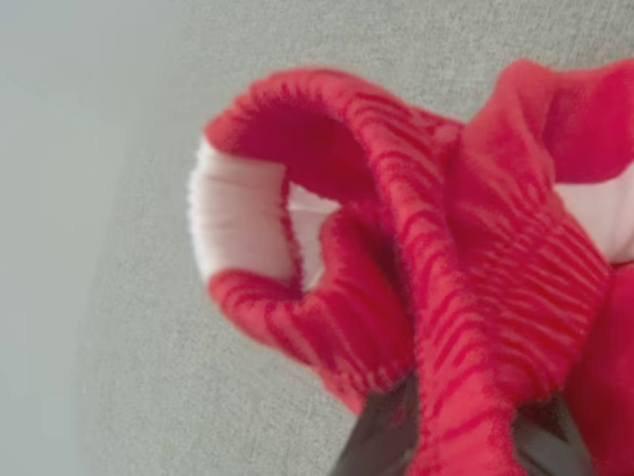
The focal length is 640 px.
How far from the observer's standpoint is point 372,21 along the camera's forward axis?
10.60 inches

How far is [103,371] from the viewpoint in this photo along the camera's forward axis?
45.6 cm

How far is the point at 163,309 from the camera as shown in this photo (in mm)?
378

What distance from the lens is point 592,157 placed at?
0.119 meters

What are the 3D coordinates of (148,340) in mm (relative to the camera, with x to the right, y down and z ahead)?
(-93, 60, 393)

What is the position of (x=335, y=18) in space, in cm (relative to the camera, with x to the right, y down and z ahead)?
(1.0, -9.4, 29.7)

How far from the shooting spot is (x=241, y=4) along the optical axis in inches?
15.83

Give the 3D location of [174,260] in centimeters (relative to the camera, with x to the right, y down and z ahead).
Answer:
(-7.6, 1.4, 38.2)

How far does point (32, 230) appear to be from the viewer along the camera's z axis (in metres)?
1.005

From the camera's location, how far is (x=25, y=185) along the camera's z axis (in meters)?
1.005

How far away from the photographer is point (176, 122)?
430 millimetres

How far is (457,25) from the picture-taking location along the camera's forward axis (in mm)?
220
